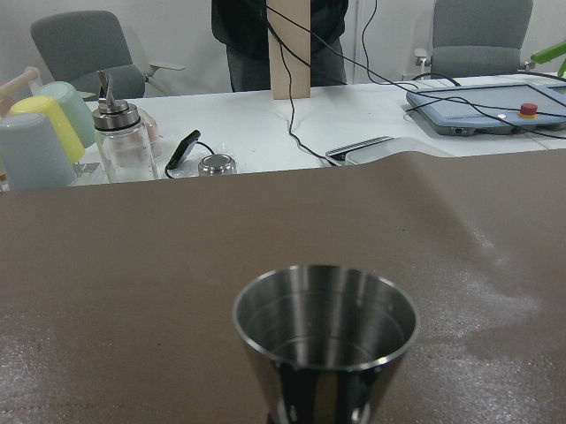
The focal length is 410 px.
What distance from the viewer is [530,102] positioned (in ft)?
2.783

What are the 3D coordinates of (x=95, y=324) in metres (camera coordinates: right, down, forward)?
(-0.128, 0.075, 0.281)

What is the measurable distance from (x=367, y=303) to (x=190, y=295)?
0.494 ft

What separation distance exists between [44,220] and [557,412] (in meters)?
0.427

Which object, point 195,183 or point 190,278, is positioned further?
point 195,183

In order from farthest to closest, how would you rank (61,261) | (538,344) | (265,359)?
(61,261)
(538,344)
(265,359)

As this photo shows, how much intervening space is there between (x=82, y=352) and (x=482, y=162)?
43.4 cm

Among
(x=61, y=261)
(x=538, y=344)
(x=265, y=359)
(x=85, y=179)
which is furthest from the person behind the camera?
(x=85, y=179)

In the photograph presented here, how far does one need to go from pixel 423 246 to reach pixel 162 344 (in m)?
0.216

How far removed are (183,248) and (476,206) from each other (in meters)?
0.274

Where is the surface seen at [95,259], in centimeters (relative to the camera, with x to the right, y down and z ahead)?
(-15.6, 3.7, 34.1)

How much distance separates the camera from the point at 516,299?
28.8cm

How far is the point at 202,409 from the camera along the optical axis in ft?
0.742

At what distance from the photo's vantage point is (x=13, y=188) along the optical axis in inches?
19.11

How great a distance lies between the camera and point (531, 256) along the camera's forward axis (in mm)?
326

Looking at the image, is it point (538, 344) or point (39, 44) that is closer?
point (538, 344)

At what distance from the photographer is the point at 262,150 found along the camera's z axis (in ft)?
2.522

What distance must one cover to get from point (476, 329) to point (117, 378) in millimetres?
226

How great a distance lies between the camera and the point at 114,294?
0.305 m

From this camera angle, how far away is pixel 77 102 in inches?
23.25

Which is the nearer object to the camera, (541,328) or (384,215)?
(541,328)

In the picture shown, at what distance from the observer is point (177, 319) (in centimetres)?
28.2

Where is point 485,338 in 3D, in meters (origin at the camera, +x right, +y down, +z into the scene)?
(0.128, 0.079, 0.260)
